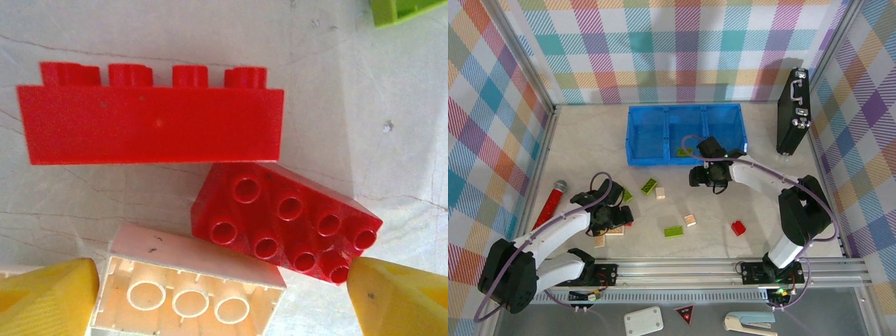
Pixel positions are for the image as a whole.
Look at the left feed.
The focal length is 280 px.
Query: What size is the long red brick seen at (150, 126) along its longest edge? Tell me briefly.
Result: Somewhere around 0.062 meters.
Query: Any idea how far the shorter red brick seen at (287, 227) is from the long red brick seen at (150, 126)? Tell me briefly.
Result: Somewhere around 0.060 meters.
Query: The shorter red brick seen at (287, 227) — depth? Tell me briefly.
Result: It's roughly 0.097 meters from the lens.
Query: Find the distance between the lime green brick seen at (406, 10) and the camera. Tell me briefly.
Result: 0.083 meters.
